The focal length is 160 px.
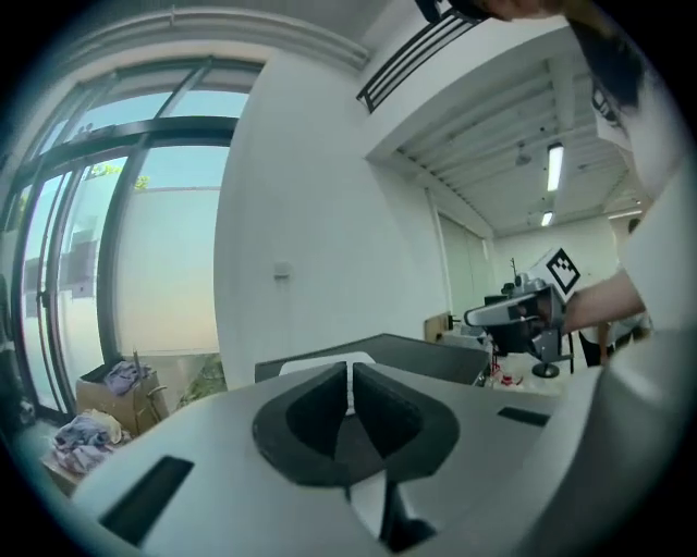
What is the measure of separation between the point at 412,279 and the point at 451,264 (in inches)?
53.20

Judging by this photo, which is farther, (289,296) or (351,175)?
(351,175)

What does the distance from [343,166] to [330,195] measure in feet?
1.183

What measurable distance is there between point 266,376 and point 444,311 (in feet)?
6.706

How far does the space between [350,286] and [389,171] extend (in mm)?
1388

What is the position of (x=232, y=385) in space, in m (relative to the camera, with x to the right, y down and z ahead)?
(-0.609, 0.560, 0.691)

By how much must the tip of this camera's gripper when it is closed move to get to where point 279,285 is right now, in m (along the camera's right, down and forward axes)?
(-0.388, -0.033, 0.791)

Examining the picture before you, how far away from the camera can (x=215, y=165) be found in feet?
3.229

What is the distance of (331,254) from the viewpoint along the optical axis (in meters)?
1.099

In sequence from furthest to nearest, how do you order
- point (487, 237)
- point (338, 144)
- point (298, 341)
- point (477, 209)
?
point (487, 237), point (477, 209), point (338, 144), point (298, 341)

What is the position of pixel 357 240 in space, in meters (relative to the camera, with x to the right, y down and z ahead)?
(0.092, -0.315, 1.227)

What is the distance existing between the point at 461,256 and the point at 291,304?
10.059 ft

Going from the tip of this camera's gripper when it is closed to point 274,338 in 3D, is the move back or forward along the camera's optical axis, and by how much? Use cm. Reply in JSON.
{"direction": "forward", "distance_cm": 74.5}

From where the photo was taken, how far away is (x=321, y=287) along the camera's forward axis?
3.409 ft

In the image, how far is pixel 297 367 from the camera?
285 mm

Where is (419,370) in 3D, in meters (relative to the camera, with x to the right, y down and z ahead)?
(0.197, 0.236, 0.384)

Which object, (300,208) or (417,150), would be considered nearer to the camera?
(300,208)

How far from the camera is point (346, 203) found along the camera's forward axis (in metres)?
1.208

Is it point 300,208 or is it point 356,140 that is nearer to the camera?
point 300,208

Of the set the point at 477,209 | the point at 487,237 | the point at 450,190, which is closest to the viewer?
the point at 450,190

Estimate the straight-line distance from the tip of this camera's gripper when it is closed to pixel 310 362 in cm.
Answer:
23.7

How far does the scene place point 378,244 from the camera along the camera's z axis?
1.341m

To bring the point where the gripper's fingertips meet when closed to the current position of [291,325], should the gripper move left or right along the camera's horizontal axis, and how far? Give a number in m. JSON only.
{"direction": "left", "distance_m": 0.325}

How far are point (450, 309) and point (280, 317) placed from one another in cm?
195.5

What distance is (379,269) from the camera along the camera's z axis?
131.7 centimetres

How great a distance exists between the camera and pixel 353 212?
1.233m

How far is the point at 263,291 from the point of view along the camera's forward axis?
2.792 feet
